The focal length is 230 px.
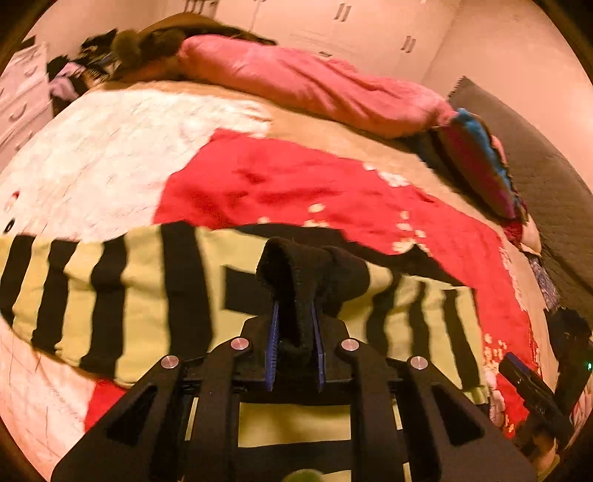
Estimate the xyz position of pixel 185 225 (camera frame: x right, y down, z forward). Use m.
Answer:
(-0.106, -0.019, 0.203)

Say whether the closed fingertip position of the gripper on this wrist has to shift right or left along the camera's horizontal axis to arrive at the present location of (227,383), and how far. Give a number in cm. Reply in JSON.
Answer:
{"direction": "left", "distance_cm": 1.9}

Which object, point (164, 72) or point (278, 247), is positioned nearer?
point (278, 247)

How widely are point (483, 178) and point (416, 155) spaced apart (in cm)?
26.4

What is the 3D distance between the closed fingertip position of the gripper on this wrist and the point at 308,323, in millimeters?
42

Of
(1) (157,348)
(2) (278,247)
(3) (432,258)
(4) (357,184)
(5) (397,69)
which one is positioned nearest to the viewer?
(2) (278,247)

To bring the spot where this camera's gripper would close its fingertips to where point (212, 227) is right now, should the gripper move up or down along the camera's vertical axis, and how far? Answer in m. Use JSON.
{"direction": "up", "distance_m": 0.053}

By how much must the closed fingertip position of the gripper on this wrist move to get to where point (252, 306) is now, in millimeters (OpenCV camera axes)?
(-38, 22, 70)

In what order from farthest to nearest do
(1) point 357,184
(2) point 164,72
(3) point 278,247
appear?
(2) point 164,72 > (1) point 357,184 > (3) point 278,247

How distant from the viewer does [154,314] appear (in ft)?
0.534

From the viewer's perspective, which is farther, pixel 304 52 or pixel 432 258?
pixel 304 52

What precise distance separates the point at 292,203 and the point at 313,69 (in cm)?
53.1

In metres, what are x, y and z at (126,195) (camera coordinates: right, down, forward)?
(-0.224, -0.065, 0.236)

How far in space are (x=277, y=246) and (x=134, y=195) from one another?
248 mm

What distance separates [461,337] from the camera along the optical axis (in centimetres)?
24.5

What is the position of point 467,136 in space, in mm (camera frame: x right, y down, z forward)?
(524, -330, 485)

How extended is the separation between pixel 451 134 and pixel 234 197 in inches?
27.19

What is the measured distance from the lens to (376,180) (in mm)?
408

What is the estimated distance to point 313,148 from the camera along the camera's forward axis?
0.453 meters

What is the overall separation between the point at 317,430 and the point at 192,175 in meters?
0.293

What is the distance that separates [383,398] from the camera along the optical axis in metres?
0.049

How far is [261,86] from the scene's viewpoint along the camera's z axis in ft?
1.725

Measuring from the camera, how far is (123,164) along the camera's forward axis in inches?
10.42

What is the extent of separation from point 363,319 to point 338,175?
0.246 meters

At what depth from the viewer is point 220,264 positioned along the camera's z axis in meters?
0.206

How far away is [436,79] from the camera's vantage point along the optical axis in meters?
1.671

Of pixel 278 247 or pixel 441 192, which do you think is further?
pixel 441 192
